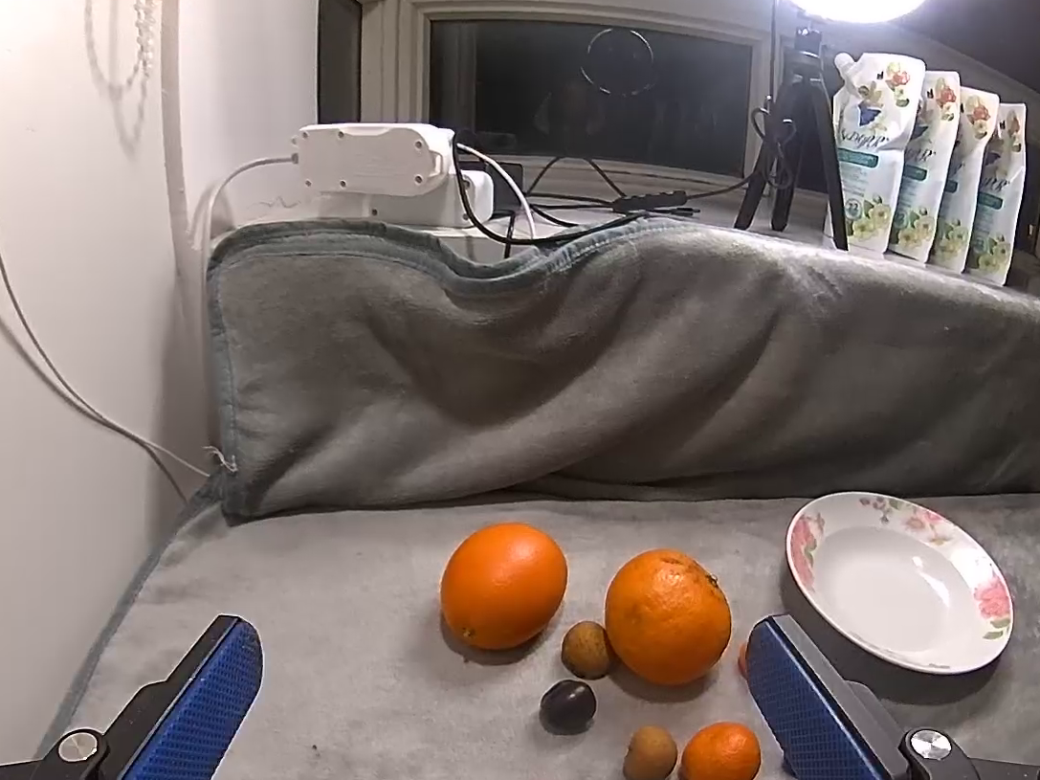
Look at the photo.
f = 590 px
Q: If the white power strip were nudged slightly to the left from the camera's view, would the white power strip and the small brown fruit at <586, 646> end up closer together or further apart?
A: Further apart
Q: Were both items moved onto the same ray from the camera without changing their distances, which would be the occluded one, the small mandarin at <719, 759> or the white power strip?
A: The white power strip
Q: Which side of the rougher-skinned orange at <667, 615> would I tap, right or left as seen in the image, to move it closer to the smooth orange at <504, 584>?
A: Right
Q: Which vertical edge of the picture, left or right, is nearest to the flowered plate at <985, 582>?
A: Right
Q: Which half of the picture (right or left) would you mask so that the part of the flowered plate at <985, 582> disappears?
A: Right
